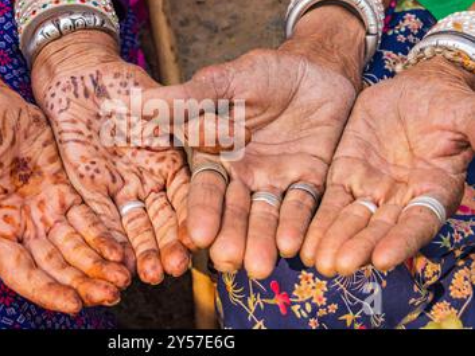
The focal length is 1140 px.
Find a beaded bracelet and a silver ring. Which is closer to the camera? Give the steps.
Beaded bracelet: pixel (59, 3), depth ≈ 76.0 cm
Silver ring: pixel (429, 206), depth ≈ 64.7 cm
Depths: 64.7 < 76.0
Closer: silver ring
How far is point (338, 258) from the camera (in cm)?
63.0
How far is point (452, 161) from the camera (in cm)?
67.4
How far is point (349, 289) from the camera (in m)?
0.69
